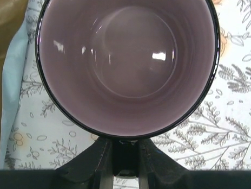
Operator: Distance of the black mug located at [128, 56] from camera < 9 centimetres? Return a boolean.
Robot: false
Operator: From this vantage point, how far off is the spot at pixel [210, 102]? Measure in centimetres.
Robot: about 18.7 centimetres
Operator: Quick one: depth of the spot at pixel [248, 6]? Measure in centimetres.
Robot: about 17.3 centimetres
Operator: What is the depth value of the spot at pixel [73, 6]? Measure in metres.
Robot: about 0.116 metres
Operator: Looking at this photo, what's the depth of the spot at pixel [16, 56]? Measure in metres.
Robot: about 0.184 metres
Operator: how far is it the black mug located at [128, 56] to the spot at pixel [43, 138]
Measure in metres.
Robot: about 0.124 metres
